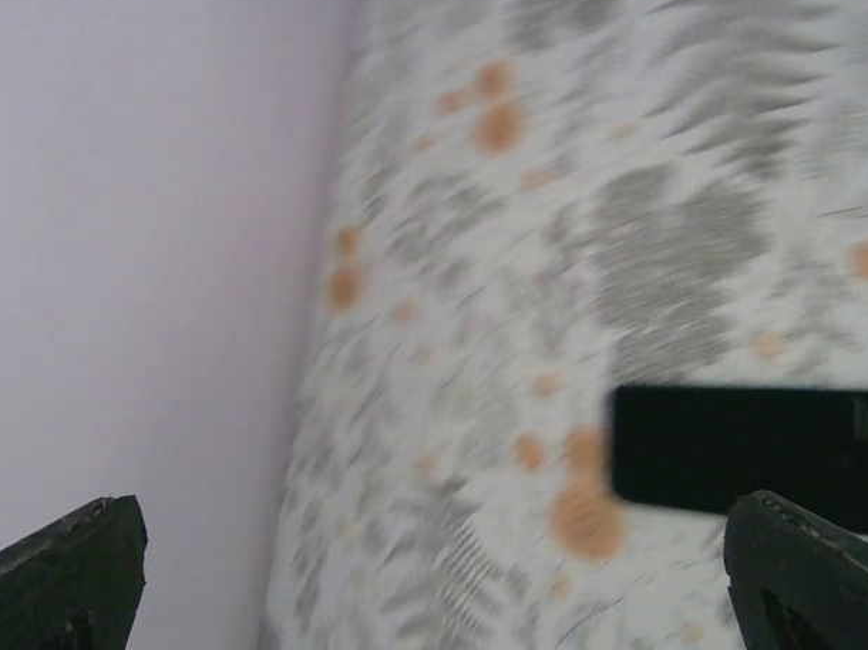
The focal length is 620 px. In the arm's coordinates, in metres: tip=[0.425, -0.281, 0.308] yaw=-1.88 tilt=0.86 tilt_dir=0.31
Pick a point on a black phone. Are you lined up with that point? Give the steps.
Black phone: at (709, 443)
Going straight down, the gripper lands at: (741, 467)
Offset right in the picture ≈ -0.015 m
Offset up in the picture ≈ 0.013 m
Picture right, in the arm's axes = (cos(yaw), sin(yaw)) = (cos(-1.88), sin(-1.88)) = (-0.304, -0.953)
Picture up, in the arm's axes = (-sin(yaw), cos(yaw)) = (0.953, -0.304)
Move = offset right · picture right + offset up · picture up = -0.015 · (-0.304, -0.953) + 0.013 · (0.953, -0.304) = (0.017, 0.010) m
Goal = tip + move = (0.425, -0.281) + (0.017, 0.010) = (0.442, -0.271) m
Distance to move = √(0.017² + 0.010²) = 0.01972 m
Lined up (within 0.02 m)? 0.01972 < 0.02, so yes
